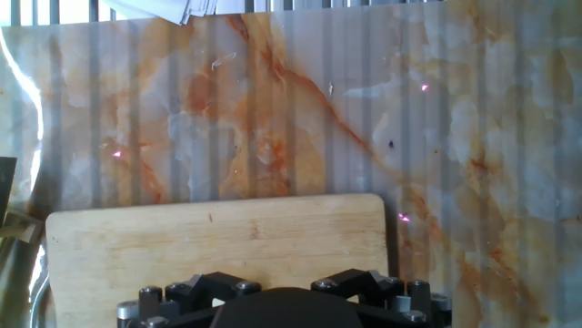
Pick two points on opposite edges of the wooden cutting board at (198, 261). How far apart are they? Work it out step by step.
Physical span ≈ 33.3 cm
Opposite edges: (49, 272), (386, 249)
Apparent span = √((386 - 49)² + (272 - 249)²) = 338 px
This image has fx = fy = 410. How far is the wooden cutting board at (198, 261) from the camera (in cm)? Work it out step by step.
Distance from the camera = focal length · physical span / apparent span = 410 · 33.3 / 338 = 40.4 cm
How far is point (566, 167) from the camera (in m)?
0.432
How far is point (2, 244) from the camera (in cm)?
41.4
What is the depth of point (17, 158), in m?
0.419
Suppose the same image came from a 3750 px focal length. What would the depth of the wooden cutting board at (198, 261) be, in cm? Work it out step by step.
Distance from the camera = focal length · physical span / apparent span = 3750 · 33.3 / 338 = 369.5 cm
